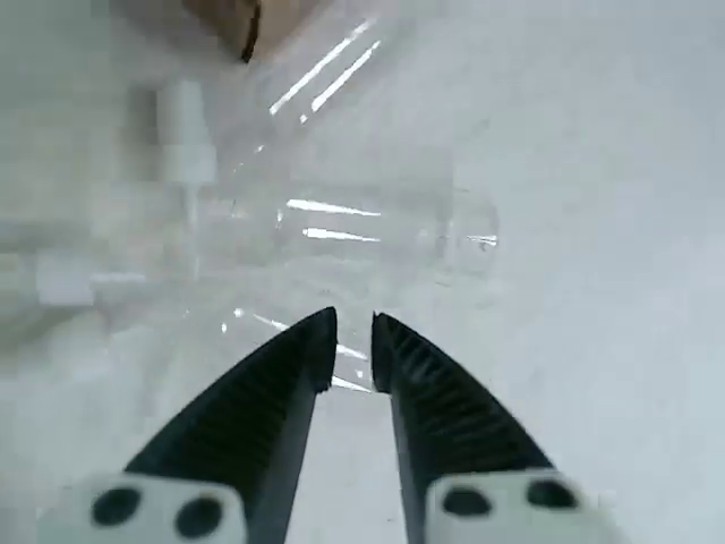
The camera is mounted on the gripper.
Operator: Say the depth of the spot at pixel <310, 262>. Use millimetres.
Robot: 219 millimetres
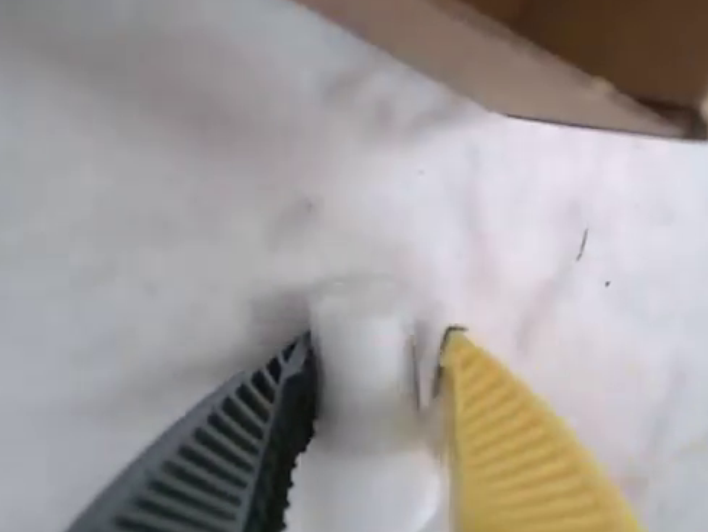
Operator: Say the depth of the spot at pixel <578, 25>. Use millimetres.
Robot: 107 millimetres
